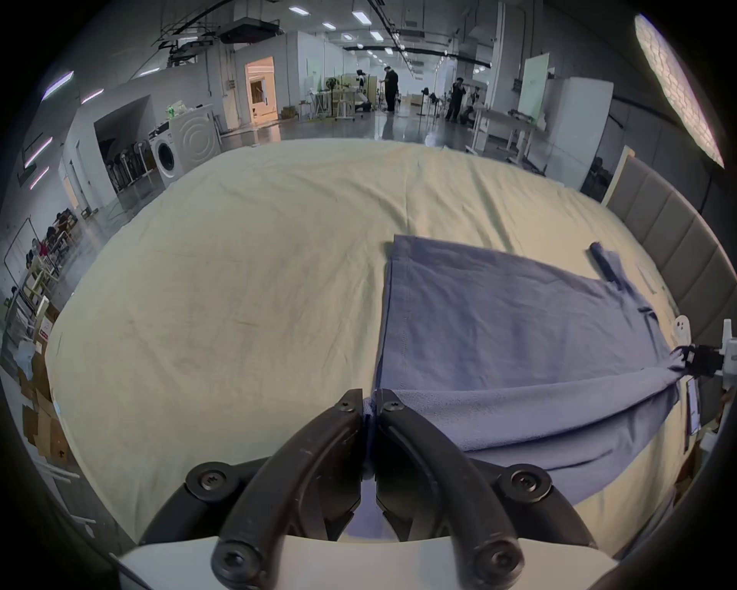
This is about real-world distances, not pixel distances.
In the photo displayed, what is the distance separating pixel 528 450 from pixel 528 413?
33mm

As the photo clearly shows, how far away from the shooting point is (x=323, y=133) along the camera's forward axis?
9.726 ft

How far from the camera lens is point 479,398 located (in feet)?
0.485

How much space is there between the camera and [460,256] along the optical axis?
0.855 feet

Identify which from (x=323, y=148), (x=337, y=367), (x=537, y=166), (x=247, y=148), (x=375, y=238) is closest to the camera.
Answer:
(x=337, y=367)

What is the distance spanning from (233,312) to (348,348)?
13.3 cm

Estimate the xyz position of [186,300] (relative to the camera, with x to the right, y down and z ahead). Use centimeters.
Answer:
(-23.2, 0.5, 21.5)

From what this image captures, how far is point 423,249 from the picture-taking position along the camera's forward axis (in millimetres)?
267

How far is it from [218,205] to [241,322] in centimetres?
33.0

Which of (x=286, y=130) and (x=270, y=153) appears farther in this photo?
(x=286, y=130)

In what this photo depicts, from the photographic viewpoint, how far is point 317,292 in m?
0.224

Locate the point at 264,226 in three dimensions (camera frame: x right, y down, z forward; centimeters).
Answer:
(-16.2, -10.8, 30.3)

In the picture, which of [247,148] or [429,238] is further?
[247,148]

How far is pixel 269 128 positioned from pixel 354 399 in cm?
587.5

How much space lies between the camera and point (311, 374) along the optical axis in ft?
0.560

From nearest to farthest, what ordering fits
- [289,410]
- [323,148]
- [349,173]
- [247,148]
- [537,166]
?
[289,410] → [349,173] → [323,148] → [247,148] → [537,166]

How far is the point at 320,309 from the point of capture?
0.211 metres

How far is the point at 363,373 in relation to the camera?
173 millimetres

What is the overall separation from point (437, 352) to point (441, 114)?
7.080 metres

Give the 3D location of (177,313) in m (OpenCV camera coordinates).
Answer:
(-0.237, 0.022, 0.203)

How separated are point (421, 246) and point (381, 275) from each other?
0.246 feet

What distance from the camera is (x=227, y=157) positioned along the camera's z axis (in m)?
0.663

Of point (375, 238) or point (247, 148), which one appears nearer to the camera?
point (375, 238)
